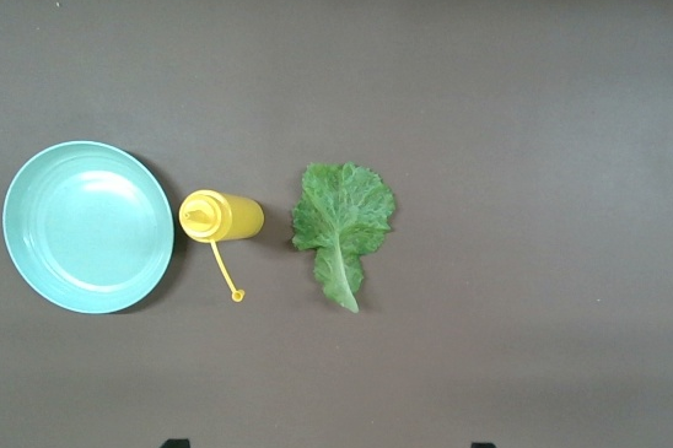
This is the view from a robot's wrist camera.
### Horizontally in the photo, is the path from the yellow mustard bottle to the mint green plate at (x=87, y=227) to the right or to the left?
Left.

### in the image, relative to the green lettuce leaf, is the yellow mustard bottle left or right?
Left.

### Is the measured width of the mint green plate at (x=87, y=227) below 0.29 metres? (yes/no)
Yes.

